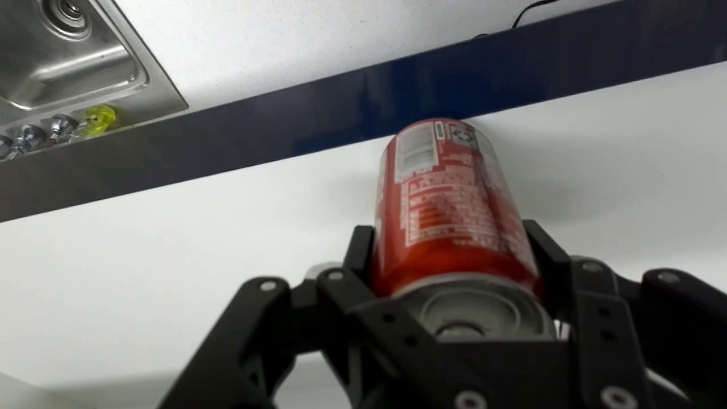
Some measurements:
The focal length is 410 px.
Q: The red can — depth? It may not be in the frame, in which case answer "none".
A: It's roughly 142 millimetres from the lens.
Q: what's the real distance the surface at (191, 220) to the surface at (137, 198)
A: About 32 millimetres apart.
